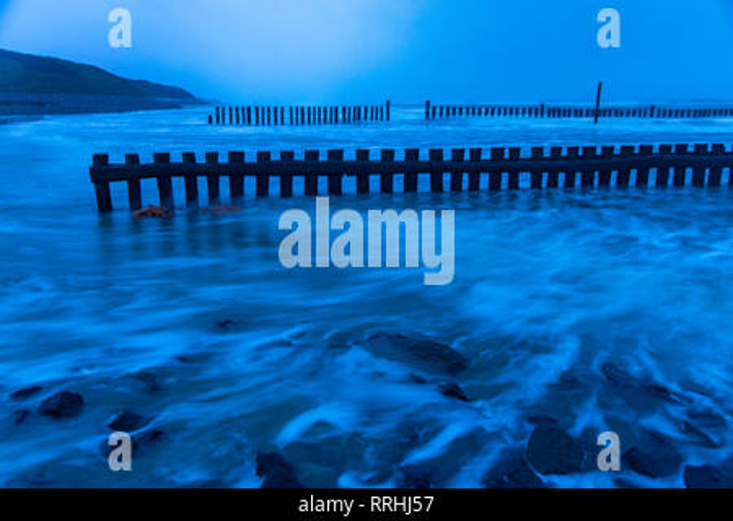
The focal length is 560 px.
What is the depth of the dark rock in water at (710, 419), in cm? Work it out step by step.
Edge pixels: (687, 418), (726, 418)
True size ≈ 22.1 cm
Size in the image = 726 - 687 = 39 px
Depth = focal length × true size / size in the image = 560 × 22.1 / 39 = 317.3 cm
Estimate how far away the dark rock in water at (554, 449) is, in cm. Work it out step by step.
Edge pixels: (525, 450), (583, 450)
True size ≈ 29.1 cm
Size in the image = 583 - 525 = 58 px
Depth = focal length × true size / size in the image = 560 × 29.1 / 58 = 281.0 cm
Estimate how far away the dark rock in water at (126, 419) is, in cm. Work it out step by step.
Edge pixels: (110, 419), (149, 422)
True size ≈ 21.3 cm
Size in the image = √((149 - 110)² + (422 - 419)²) = 39 px
Depth = focal length × true size / size in the image = 560 × 21.3 / 39 = 305.8 cm
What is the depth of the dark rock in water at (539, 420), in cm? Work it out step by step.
Edge pixels: (526, 420), (556, 420)
True size ≈ 16.7 cm
Size in the image = 556 - 526 = 30 px
Depth = focal length × true size / size in the image = 560 × 16.7 / 30 = 311.7 cm
